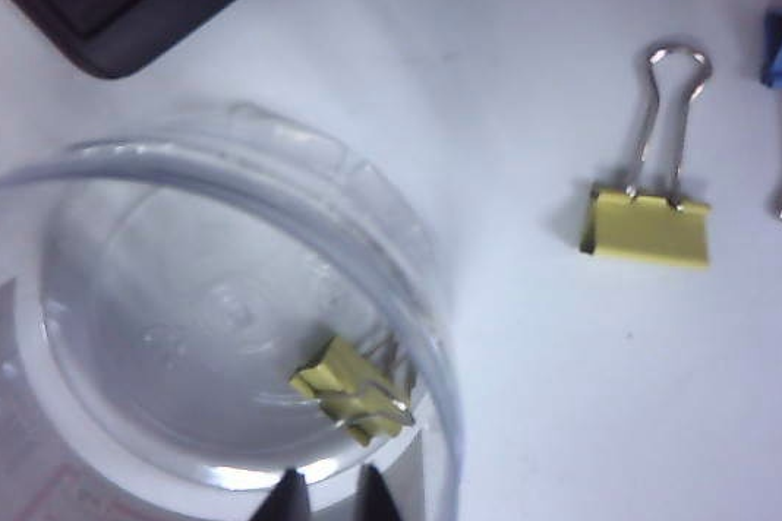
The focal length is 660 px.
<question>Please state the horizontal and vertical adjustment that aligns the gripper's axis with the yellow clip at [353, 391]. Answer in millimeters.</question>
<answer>It's 2 mm left and 33 mm down.</answer>
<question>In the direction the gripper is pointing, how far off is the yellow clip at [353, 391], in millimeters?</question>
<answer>I'd say 55 mm.</answer>
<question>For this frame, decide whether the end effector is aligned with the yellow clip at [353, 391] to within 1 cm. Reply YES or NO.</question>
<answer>NO</answer>
